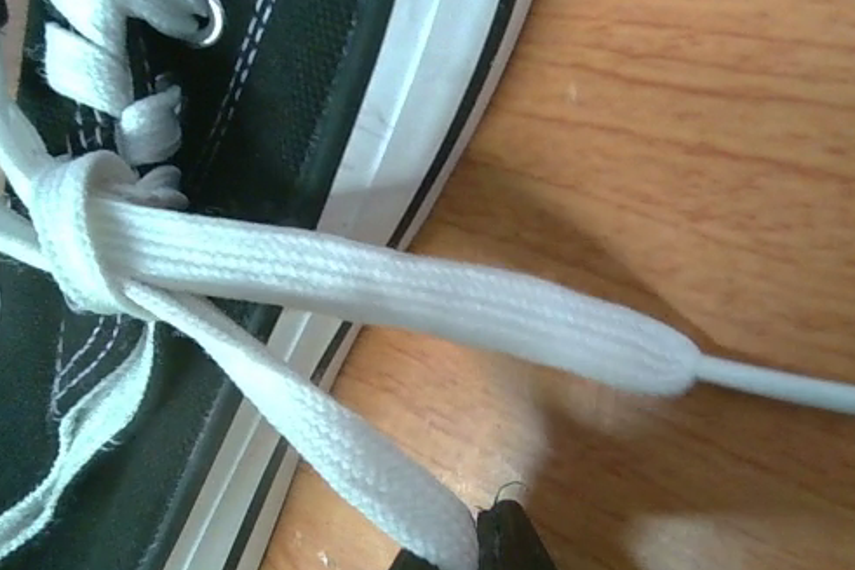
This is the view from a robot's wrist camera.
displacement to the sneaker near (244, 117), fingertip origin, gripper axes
left 3 cm; up 5 cm; forward 3 cm
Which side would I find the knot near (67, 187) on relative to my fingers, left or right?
left
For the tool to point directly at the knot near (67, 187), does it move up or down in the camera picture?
up
